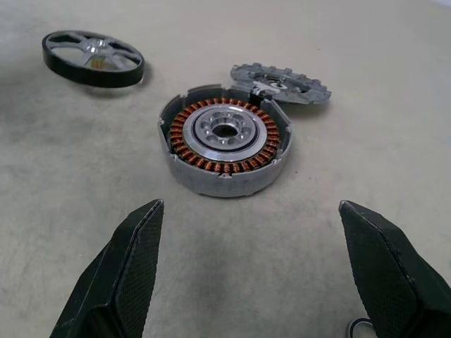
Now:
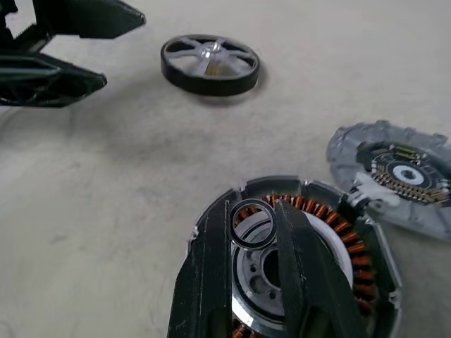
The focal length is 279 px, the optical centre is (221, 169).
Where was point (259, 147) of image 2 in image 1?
[134, 133]
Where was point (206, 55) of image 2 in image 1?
[91, 50]
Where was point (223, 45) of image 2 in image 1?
[110, 44]
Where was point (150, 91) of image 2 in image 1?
[33, 79]
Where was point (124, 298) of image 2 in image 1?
out of view
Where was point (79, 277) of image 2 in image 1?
out of view
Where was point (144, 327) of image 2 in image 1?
out of view
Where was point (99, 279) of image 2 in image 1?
out of view
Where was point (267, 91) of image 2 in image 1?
[150, 88]
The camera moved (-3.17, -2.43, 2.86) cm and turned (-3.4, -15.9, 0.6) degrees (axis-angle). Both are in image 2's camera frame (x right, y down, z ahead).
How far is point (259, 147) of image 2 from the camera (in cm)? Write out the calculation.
In image 1: (134, 133)
Lens distortion: small
Without the rotation = (134, 133) rotated by (3.4, 15.9, -0.6) degrees = (213, 118)
Shift in x = 213 - 259 = -46 px
Pixels from centre = 213 - 221 = -8 px
Depth = (focal length × move right - pixels from centre × move ahead) / shift = (279 × (-3.17) - (-8) × 2.86) / (-46) = (-884.43 - (-22.88)) / (-46) = -861.55 / (-46) = 18.7 cm
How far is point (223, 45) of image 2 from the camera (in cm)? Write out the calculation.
In image 1: (110, 44)
Lens distortion: small
Without the rotation = (110, 44) rotated by (3.4, 15.9, -0.6) degrees = (190, 34)
Shift in x = 190 - 223 = -33 px
Pixels from centre = 190 - 221 = -31 px
Depth = (focal length × move right - pixels from centre × move ahead) / shift = (279 × (-3.17) - (-31) × 2.86) / (-33) = (-884.43 - (-88.66)) / (-33) = -795.77 / (-33) = 24.1 cm
